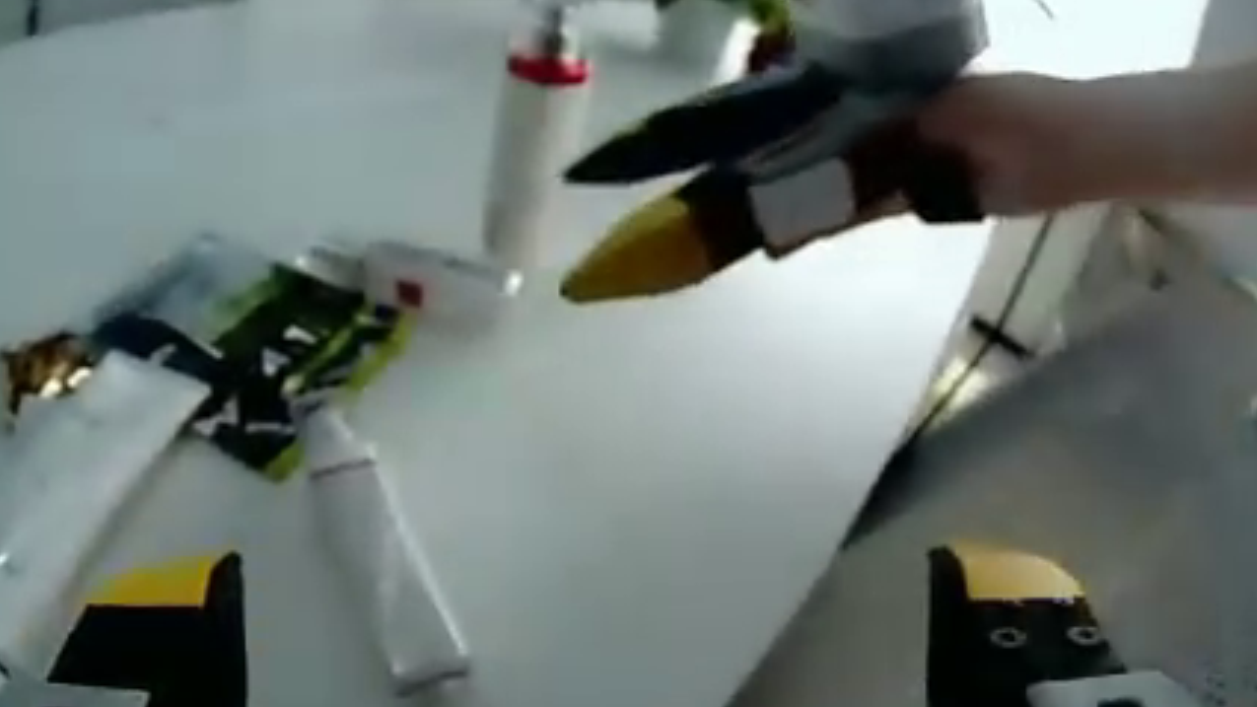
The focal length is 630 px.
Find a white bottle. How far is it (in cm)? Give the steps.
Pixel: (548, 78)
Edges: (498, 129), (574, 142)
Size in pixels = √((574 - 498)² + (142 - 129)²) = 77 px
Physical size ≈ 4.1 cm
Depth = focal length × physical size / size in pixels = 630 × 4.1 / 77 = 33.5 cm
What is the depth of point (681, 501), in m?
0.255
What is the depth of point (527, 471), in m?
0.254
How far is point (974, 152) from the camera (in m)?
0.196
